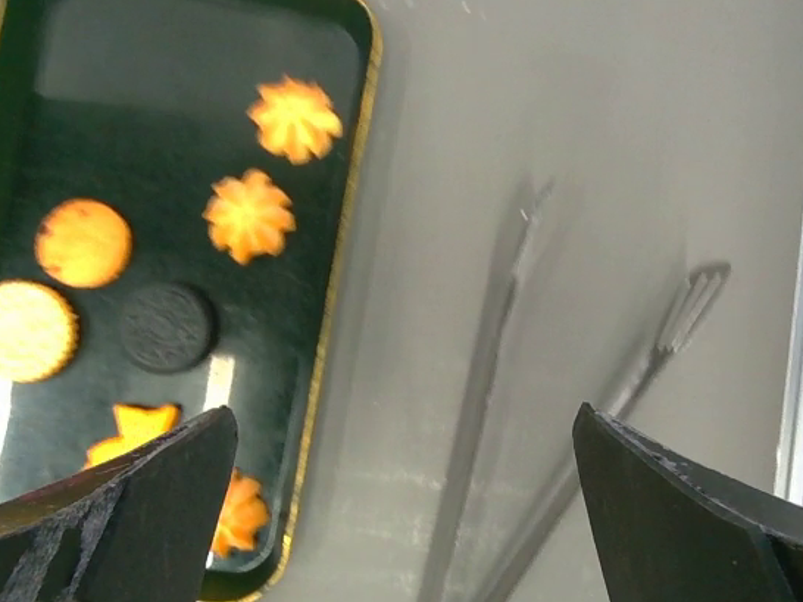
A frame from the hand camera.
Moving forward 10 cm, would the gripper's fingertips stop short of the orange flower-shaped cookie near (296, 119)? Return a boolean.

True

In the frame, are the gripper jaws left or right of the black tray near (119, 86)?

right

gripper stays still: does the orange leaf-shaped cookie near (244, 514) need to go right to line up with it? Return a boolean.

True

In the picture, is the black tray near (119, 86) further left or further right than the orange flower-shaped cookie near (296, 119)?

left

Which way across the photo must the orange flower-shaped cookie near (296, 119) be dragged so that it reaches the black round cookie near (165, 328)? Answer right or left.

left

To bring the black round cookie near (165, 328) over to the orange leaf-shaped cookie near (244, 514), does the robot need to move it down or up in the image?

down

